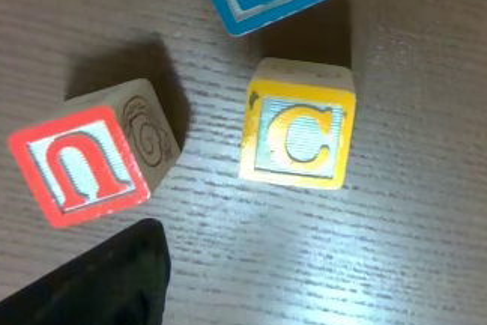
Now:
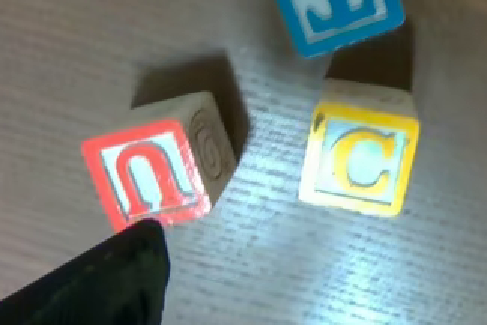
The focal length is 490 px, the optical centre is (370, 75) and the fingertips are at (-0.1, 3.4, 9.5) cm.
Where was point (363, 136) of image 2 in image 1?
[299, 112]
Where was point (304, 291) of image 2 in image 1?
[258, 273]
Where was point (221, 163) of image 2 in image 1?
[161, 150]
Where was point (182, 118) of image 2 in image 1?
[114, 105]
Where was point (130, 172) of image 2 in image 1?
[61, 164]
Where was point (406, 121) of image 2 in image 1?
[342, 94]
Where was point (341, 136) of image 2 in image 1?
[278, 113]
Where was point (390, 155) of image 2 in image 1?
[328, 130]
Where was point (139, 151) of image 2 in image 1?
[69, 141]
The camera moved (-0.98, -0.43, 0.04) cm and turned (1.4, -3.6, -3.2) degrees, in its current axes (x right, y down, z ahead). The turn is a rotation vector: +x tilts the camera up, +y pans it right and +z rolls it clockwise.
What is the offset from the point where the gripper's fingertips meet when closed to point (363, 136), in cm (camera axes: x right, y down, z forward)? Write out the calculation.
In image 1: (299, 112)
Lens distortion: small
Corrected for the turn = (299, 112) rotated by (-1.4, 3.6, 3.2) degrees = (328, 121)
Disparity in x = 328 - 363 = -35 px
Pixels from centre = 328 - 370 = -42 px
Depth = (focal length * move right - pixels from centre * move ahead) / disparity = (490 * (-0.98) - (-42) * 0.04) / (-35) = (-480.2 - (-1.68)) / (-35) = -478.52 / (-35) = 13.7 cm
Right of the camera = (x - centre x) * depth / focal length = (363 - 370) * 13.7 / 490 = -0.2 cm
Down from the camera = (y - centre y) * depth / focal length = (136 - 75) * 13.7 / 490 = 1.7 cm
Offset = (right, down, depth) - fingertips = (-0.2, 1.7, 13.7) - (-0.1, 3.4, 9.5) = (-0.1, -1.7, 4.2) cm
Is that point where the fingertips would close? no
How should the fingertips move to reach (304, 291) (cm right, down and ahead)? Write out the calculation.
In image 1: (258, 273)
Lens distortion: small
Corrected for the turn = (258, 273) rotated by (-1.4, 3.6, 3.2) degrees = (278, 279)
Disparity in x = 278 - 304 = -26 px
Pixels from centre = 278 - 370 = -92 px
Depth = (focal length * move right - pixels from centre * move ahead) / disparity = (490 * (-0.98) - (-92) * 0.04) / (-26) = (-480.2 - (-3.68)) / (-26) = -476.52 / (-26) = 18.3 cm
Right of the camera = (x - centre x) * depth / focal length = (304 - 370) * 18.3 / 490 = -2.5 cm
Down from the camera = (y - centre y) * depth / focal length = (291 - 75) * 18.3 / 490 = 8.1 cm
Offset = (right, down, depth) - fingertips = (-2.5, 8.1, 18.3) - (-0.1, 3.4, 9.5) = (-2.4, 4.7, 8.8) cm
Is that point where the fingertips would close? no
